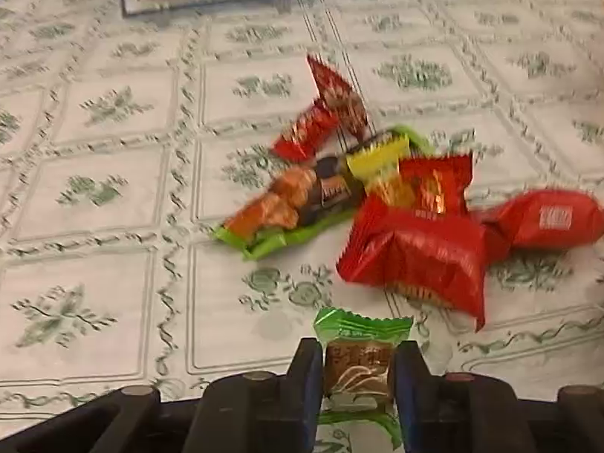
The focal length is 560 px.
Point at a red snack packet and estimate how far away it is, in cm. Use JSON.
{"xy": [418, 255], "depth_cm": 20.6}
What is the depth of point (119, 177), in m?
0.28
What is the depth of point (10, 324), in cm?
20.5
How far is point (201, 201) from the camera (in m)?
0.27
